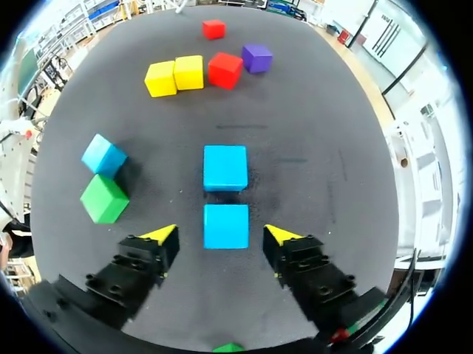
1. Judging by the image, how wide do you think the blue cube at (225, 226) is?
3.0 cm
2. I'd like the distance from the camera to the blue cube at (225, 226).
9.8 cm
